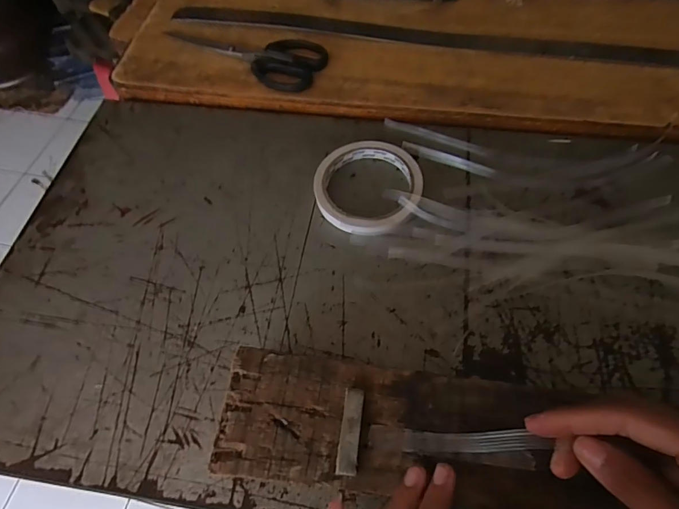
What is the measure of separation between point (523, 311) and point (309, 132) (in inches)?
10.26

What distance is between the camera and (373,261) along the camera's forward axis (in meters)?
0.33

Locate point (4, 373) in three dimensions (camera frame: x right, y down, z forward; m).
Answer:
(-0.252, 0.090, 0.315)

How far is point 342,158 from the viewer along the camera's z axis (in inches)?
14.89

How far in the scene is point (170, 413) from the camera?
0.952 feet

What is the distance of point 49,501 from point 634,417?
4.457 feet

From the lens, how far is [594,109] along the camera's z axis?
0.38 metres

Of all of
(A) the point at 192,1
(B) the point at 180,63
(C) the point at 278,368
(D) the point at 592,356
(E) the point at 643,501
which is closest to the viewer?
(E) the point at 643,501

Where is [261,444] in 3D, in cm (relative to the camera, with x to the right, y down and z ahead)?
(-4.4, 10.7, 23.1)

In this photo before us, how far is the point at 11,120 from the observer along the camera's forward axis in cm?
168.4

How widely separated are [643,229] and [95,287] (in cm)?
45.4

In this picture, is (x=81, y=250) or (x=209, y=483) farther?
(x=81, y=250)

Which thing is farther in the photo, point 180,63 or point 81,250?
point 180,63

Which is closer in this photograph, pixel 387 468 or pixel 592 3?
pixel 387 468

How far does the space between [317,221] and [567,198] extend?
8.72 inches

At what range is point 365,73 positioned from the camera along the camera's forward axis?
16.78 inches

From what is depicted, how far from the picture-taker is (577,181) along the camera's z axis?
1.174 feet

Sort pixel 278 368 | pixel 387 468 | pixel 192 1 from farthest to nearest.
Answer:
pixel 192 1 → pixel 278 368 → pixel 387 468

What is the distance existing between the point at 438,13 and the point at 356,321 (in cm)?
38.2

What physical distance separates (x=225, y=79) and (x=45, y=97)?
1769 mm

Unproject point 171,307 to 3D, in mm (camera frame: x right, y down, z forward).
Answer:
(-133, 42, 327)

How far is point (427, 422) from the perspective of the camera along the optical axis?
0.23 metres

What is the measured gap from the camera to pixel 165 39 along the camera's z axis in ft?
1.54
